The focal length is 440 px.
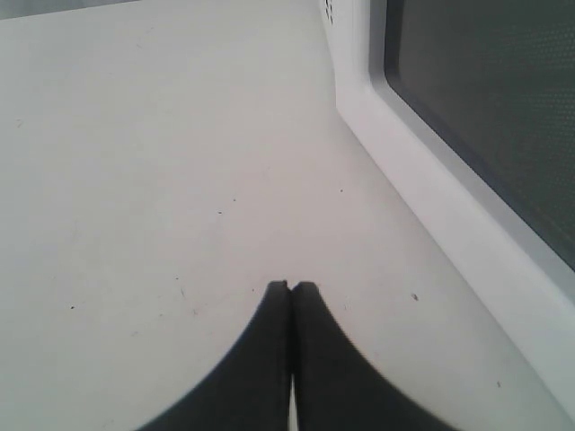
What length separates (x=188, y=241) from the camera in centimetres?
29.9

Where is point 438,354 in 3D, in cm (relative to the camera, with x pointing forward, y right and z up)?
(22.5, 7.7, -8.0)

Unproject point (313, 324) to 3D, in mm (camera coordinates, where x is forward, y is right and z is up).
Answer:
(92, 6, -27)

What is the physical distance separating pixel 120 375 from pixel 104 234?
0.361 feet

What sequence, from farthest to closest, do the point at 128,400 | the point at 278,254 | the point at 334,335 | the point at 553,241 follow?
1. the point at 278,254
2. the point at 128,400
3. the point at 553,241
4. the point at 334,335

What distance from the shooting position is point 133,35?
0.57 m

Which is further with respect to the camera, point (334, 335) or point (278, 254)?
point (278, 254)

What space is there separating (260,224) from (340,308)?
0.08 meters

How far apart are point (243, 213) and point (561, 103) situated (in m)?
0.20

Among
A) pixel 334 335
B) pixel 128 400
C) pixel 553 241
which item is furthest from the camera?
pixel 128 400

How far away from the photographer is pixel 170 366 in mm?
234

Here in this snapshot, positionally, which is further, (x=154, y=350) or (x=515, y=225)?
(x=154, y=350)

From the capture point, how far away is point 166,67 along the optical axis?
0.49 m

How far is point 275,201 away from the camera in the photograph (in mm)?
319

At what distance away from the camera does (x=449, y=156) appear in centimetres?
23.4

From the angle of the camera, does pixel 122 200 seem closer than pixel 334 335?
No

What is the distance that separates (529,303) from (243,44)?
0.42m

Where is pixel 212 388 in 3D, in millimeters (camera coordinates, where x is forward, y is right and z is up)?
(70, -12, -31)

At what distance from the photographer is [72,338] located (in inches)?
9.92

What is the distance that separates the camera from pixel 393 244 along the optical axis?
0.28m

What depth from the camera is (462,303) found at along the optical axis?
24.5cm

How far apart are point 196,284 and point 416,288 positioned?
13.1 cm

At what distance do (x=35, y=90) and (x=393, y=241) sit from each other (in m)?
0.42
